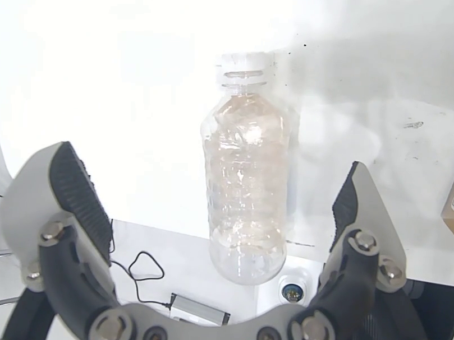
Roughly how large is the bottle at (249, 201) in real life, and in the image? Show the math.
Physical size ≈ 19.1 cm
Edge pixels: (240, 54), (255, 284)
Apparent size = √((255 − 240)² + (284 − 54)²) = 230 px
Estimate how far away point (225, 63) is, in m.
0.22
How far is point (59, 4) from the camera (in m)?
0.23
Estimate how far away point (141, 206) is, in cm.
29.9
